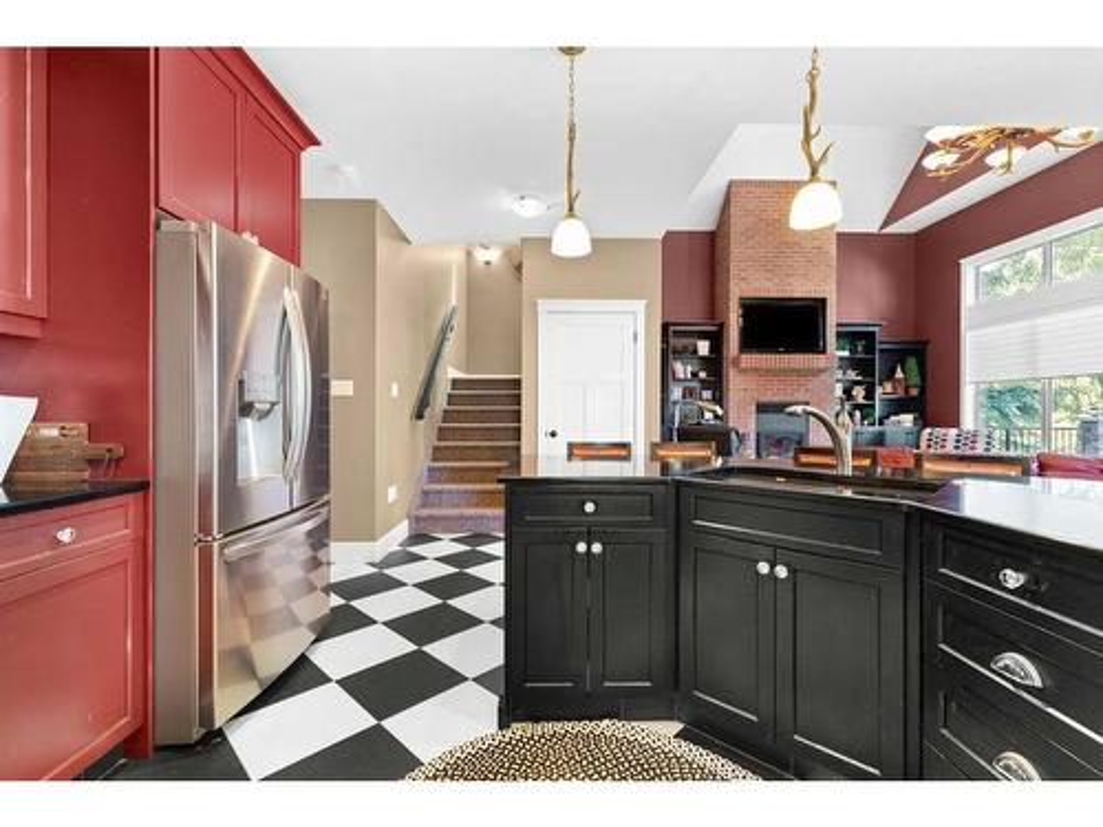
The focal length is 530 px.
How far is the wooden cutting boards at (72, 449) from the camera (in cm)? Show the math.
Opposite edges: (15, 453), (124, 453)
Physical span ≈ 33.7 cm
Span in the image = 124 - 15 = 109 px
Depth = focal length × physical span / span in the image = 530 × 33.7 / 109 = 163.9 cm
